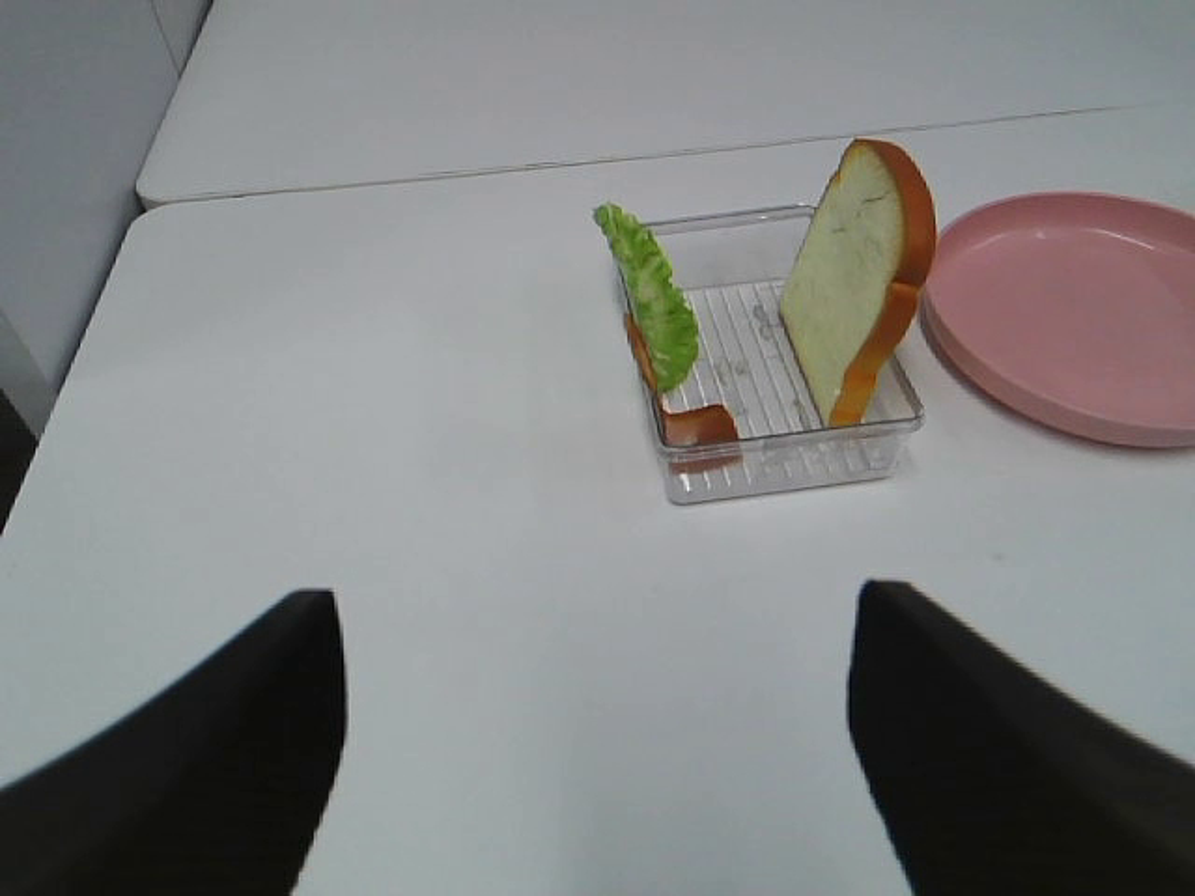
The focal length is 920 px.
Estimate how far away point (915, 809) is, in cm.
10.2
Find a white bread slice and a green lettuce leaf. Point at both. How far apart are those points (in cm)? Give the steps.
White bread slice: at (848, 307), depth ≈ 48.5 cm
Green lettuce leaf: at (665, 318), depth ≈ 52.2 cm
Difference in the image plane ≈ 9.3 cm
Depth difference = 52.2 - 48.5 = 3.7 cm
Straight-line distance = √(difference in the image plane² + depth difference²) = √(9.3² + 3.7²) = 10.0 cm
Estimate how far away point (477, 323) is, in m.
0.589
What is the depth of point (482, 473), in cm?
50.2
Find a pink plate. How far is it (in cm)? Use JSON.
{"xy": [1059, 294], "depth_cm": 57.9}
